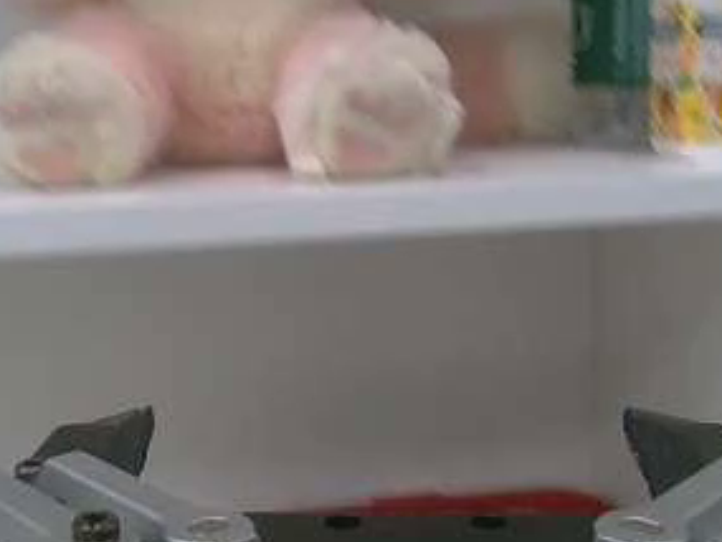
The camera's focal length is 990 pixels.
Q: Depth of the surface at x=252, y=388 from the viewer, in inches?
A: Close to 24.5 in.
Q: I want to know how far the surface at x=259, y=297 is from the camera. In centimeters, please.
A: About 61.1 cm.
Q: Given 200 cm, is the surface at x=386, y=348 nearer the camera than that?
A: yes
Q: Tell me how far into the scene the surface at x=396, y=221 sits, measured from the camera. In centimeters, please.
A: Estimated at 37.4 cm.
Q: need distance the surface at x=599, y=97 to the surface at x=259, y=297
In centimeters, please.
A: Approximately 24.2 cm.
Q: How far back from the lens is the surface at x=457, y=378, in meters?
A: Around 0.642 m.
